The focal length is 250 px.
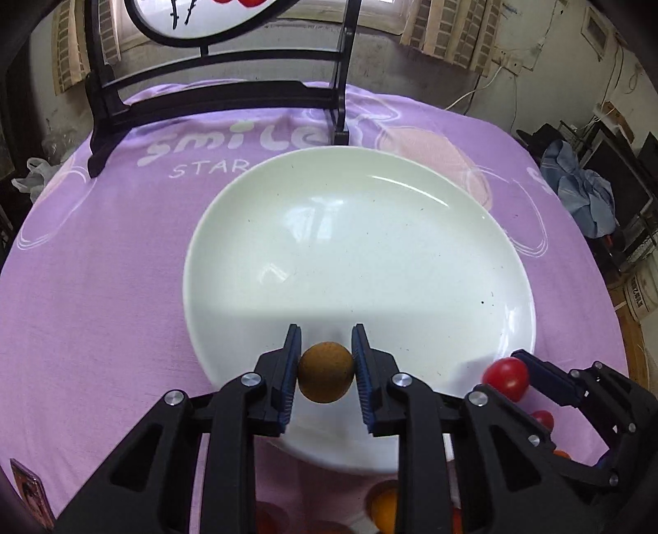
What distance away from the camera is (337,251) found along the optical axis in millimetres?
188

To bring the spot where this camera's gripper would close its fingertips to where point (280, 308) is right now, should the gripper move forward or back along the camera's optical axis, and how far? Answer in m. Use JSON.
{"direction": "forward", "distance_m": 0.028}

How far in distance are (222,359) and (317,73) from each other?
0.96m

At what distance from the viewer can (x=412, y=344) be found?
0.512 ft

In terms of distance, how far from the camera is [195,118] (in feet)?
0.90

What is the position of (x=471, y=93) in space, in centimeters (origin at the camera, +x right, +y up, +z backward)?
(59.9, 72.3, -71.4)

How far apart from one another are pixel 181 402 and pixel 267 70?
0.99m

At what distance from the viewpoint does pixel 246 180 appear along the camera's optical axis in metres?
0.18

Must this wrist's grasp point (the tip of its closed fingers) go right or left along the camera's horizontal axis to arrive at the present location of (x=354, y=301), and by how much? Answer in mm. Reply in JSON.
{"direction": "right", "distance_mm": 20}

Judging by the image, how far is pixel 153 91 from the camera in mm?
308

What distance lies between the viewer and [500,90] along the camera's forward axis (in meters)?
0.67

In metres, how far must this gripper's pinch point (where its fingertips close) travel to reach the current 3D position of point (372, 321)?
0.04

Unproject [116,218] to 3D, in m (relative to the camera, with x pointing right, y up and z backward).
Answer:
(-0.203, 0.051, -0.180)

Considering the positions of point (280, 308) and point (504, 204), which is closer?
point (280, 308)

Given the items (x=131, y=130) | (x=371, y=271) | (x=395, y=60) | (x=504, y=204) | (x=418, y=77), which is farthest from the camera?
(x=418, y=77)

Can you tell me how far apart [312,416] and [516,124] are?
1.39 m

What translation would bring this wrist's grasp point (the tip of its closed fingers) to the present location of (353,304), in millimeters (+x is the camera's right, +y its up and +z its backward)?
(19, 12, -37)

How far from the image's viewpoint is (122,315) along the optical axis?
14.0cm

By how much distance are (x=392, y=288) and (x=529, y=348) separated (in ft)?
0.38

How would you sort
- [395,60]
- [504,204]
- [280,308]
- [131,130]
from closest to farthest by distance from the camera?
[280,308] → [504,204] → [131,130] → [395,60]

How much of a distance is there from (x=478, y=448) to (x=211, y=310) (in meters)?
0.14

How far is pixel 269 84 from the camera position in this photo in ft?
0.82

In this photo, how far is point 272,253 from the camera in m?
0.18

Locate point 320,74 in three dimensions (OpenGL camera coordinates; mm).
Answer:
(-17, 711, -713)

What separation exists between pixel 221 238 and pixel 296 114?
9.41 inches

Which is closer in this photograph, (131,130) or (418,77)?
(131,130)

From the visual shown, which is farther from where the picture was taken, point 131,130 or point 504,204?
point 131,130
